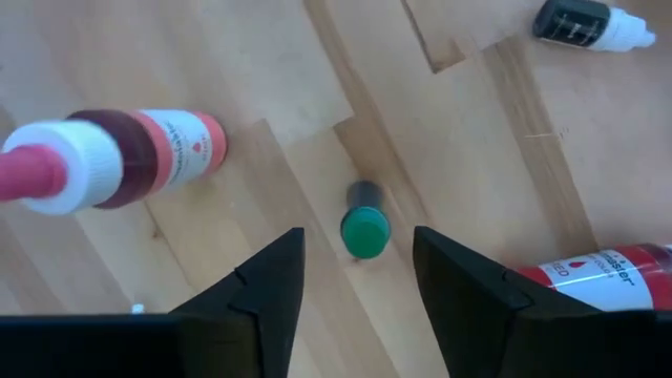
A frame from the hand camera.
**By how much should the gripper move forward to bring its tips level with the green cap?
Options: 1.3 in | 0.8 in**
0.8 in

**How far away from the fingertips is the pink bottle at x=101, y=158?
Options: 9.8 in | 3.4 in | 5.7 in**
3.4 in

